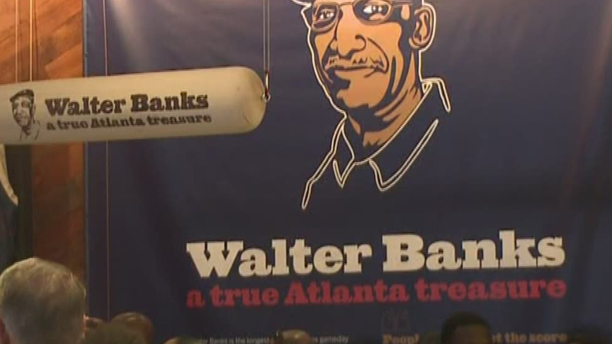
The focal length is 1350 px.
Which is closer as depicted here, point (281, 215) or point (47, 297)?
point (47, 297)

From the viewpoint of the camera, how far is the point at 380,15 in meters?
6.06

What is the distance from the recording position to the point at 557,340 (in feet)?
18.6

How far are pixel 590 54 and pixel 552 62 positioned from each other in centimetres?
16

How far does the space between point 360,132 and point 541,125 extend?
0.81 meters

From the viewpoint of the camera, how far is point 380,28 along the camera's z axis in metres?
6.06

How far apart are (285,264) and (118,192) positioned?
2.97ft

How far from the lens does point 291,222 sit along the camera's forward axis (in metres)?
6.12

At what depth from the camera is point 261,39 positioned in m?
6.22

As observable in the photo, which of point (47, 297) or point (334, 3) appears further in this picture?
point (334, 3)

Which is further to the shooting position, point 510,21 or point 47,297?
point 510,21

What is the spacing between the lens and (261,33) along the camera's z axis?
622 centimetres

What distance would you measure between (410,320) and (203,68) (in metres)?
1.45

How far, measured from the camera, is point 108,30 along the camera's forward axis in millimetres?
6447

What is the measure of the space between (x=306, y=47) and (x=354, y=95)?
12.7 inches

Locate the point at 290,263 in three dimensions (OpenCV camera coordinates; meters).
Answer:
(-0.07, 0.41, 6.11)

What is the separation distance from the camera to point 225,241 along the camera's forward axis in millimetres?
6214

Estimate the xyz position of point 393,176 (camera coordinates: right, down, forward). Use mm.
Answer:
(385, 21, 5969)

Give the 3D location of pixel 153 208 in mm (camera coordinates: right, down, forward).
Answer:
(-712, 170, 6318)

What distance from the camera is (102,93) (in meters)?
5.08

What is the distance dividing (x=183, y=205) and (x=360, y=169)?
2.84 ft
